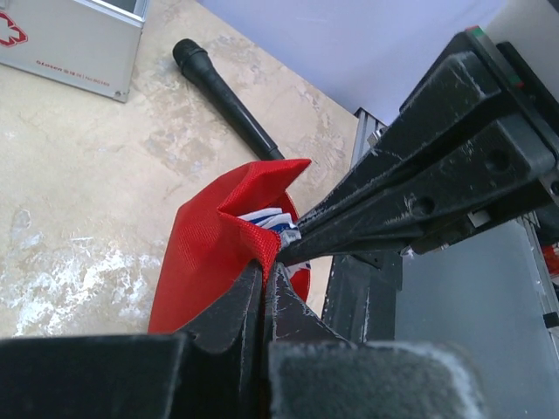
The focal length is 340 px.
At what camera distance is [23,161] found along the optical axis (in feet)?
1.103

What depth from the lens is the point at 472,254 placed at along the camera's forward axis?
680 millimetres

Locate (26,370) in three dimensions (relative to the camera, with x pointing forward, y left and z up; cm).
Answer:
(3.2, 2.4, -1.5)

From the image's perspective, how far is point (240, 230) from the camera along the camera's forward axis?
14.9 cm

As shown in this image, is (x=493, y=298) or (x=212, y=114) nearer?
(x=212, y=114)

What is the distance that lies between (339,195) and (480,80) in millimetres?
71

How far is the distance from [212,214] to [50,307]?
8.41 inches

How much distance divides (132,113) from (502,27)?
0.421 meters

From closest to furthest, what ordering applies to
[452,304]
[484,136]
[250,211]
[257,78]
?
[484,136], [250,211], [452,304], [257,78]

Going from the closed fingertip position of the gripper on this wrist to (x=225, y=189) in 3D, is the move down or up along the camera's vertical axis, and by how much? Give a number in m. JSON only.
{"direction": "up", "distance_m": 0.036}

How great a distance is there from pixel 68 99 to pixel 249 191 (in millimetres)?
352

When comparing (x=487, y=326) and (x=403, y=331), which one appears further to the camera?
(x=487, y=326)

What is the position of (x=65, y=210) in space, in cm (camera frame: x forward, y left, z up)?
(33.3, 21.7, 0.1)

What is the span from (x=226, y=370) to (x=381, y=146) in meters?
0.125

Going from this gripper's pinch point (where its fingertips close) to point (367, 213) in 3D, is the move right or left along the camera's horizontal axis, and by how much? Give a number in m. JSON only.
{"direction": "right", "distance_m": 0.045}

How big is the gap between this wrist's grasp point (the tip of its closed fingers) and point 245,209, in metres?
0.036

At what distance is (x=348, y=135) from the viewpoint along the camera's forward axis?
2.254 ft

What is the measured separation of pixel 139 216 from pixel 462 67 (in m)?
0.339

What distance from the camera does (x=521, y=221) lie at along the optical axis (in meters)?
0.901

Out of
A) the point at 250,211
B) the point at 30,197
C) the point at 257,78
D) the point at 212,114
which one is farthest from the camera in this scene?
the point at 257,78

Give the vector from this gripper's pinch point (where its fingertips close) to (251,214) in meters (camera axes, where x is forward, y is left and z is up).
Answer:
(0.009, 0.007, 0.023)

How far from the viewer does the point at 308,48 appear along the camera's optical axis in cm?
68.6

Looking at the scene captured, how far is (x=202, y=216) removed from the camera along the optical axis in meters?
0.177

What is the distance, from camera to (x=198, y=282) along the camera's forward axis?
6.50 inches

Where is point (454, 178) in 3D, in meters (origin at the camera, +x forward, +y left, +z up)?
(0.129, -0.065, 0.013)

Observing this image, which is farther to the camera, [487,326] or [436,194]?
[487,326]

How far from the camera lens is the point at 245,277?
121 mm
